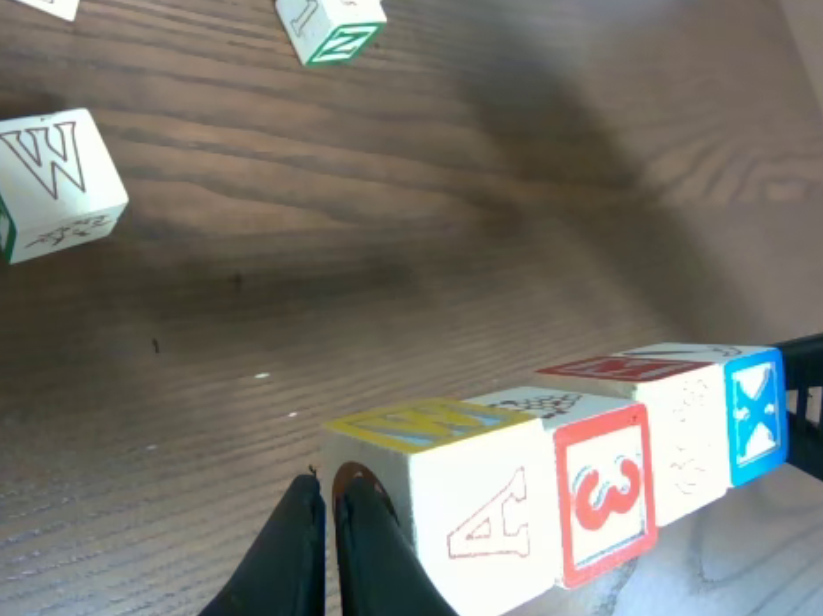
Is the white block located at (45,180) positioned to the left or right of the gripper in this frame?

left

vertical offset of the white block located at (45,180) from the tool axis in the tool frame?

1.4 inches up

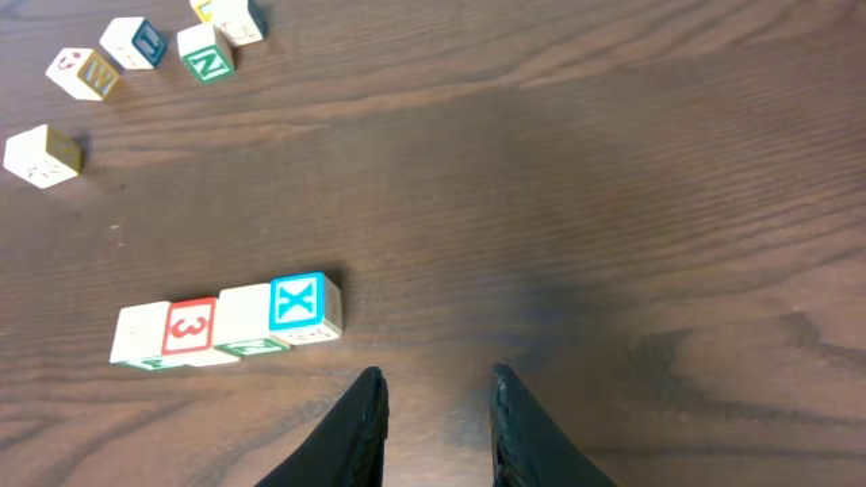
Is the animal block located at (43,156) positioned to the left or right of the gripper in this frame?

left

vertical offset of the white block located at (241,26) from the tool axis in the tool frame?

3.3 inches up

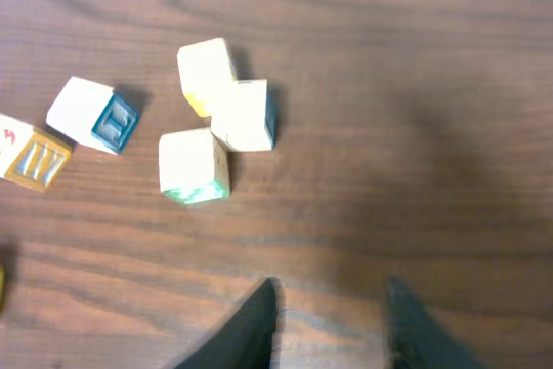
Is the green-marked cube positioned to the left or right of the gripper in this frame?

left

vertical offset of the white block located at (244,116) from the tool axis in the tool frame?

1.1 inches up

